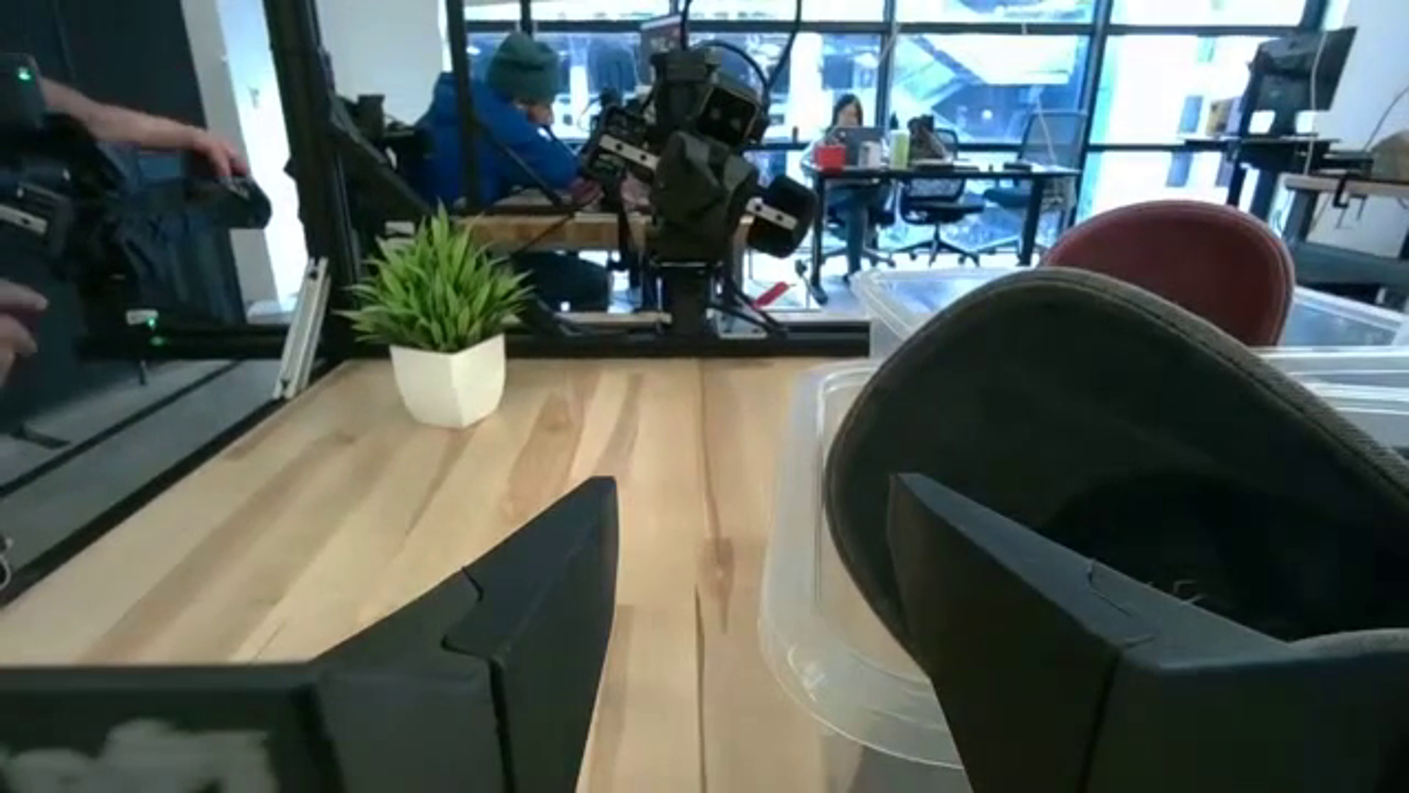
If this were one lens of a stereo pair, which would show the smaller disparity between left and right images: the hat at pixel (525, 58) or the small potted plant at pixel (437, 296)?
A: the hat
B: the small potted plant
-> A: the hat
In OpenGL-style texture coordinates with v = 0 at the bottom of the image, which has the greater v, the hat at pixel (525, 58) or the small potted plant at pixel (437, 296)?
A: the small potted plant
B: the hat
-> B: the hat
